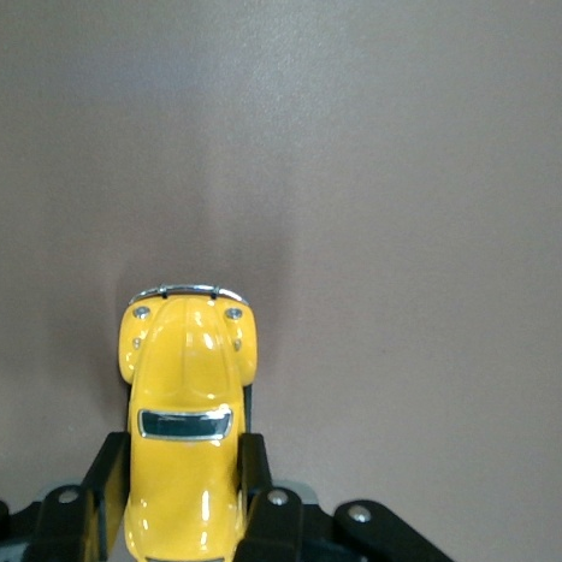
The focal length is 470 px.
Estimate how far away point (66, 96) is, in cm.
16.0
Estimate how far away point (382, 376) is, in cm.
17.9
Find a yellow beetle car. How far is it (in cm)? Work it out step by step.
Location: (183, 421)
Opposite edges: (129, 431), (244, 431)
Size in the image = 244 - 129 = 115 px
True size ≈ 3.6 cm
Depth = focal length · true size / size in the image = 470 · 3.6 / 115 = 14.7 cm
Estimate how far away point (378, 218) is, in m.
0.172
